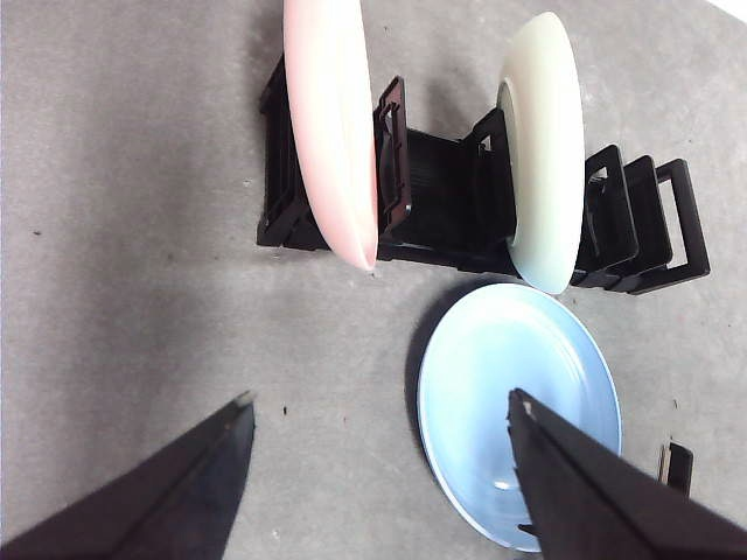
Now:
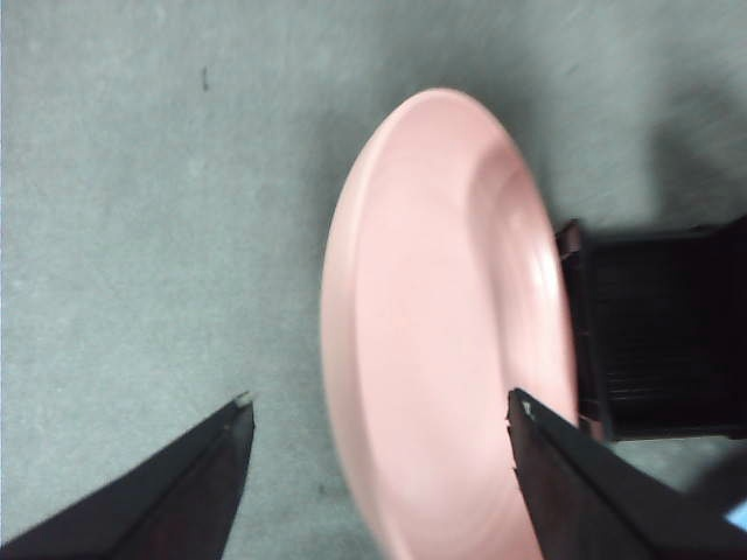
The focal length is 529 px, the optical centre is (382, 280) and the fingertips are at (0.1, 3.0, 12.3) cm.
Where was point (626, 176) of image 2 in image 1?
[413, 103]
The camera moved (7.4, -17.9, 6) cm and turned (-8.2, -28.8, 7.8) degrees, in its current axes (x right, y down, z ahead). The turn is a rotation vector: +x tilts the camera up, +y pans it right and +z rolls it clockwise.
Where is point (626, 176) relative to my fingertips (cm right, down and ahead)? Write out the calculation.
Match in image 1: (413, 103)
Lens distortion: small
Without the rotation = (413, 103) rotated by (8.2, 28.8, -7.8) degrees = (688, -51)
Disparity in y = -51 - 176 = -227 px
Pixels from centre = -51 - 280 = -331 px
Depth = (focal length * move down - pixels from centre * move ahead) / disparity = (529 * (-17.9) - (-331) * 6) / (-227) = (-9469.1 - (-1986)) / (-227) = -7483.1 / (-227) = 33.0 cm
Right of the camera = (x - centre x) * depth / focal length = (626 - 382) * 33.0 / 529 = 15.2 cm
Down from the camera = (y - centre y) * depth / focal length = (176 - 280) * 33.0 / 529 = -6.5 cm
Offset = (right, down, depth) - fingertips = (15.2, -6.5, 33.0) - (0.1, 3.0, 12.3) = (15.1, -9.5, 20.7) cm
Between the fingers? no
